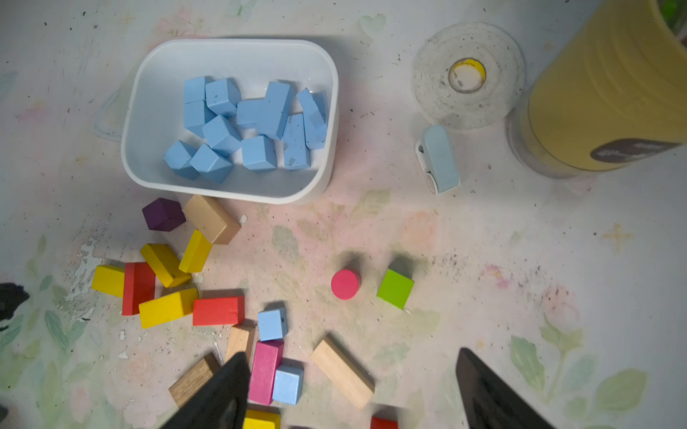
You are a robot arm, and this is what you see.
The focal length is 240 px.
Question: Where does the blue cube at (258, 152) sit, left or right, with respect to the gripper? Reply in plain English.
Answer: For alignment with the blue cube at (258, 152), the direction of travel is left.

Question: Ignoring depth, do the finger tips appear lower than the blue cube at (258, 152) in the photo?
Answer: Yes.

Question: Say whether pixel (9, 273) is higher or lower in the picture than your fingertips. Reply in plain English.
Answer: Pixel (9, 273) is higher in the picture.

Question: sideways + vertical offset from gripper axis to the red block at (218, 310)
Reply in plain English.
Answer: Aligning the claw with the red block at (218, 310) in the gripper frame takes 157mm left and 131mm down.

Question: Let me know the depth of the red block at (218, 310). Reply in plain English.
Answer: The scene depth at the red block at (218, 310) is 291mm.

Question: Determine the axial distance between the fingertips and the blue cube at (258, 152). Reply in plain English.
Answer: The remaining forward travel before the fingers are even with the blue cube at (258, 152) is 230mm.

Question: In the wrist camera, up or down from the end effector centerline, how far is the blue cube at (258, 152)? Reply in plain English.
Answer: In the wrist camera image, the vertical offset of the blue cube at (258, 152) from the gripper's pointing line is 28mm up.

